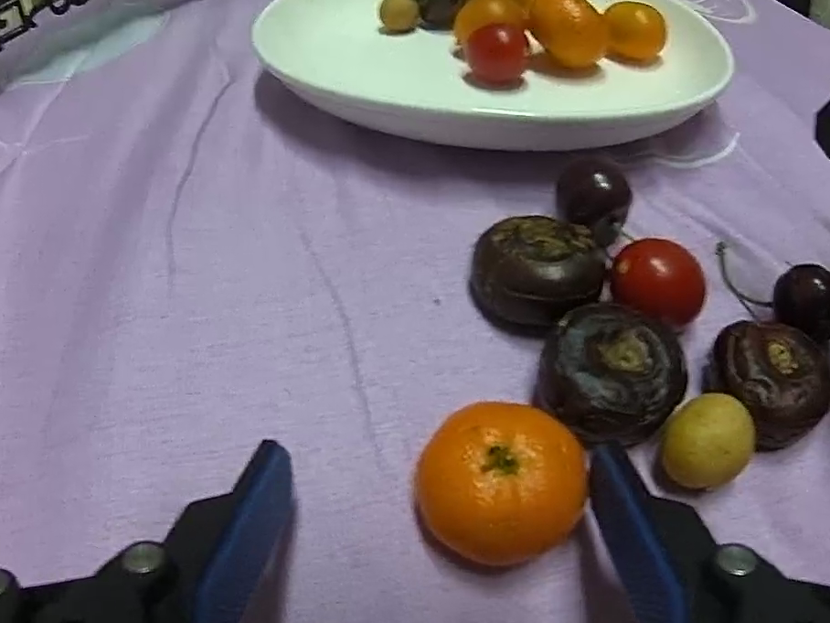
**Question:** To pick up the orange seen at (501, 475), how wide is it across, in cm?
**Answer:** 3.7

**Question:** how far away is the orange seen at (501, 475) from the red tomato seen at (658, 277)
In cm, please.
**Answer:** 7.9

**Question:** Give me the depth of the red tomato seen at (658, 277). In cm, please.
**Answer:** 15.4

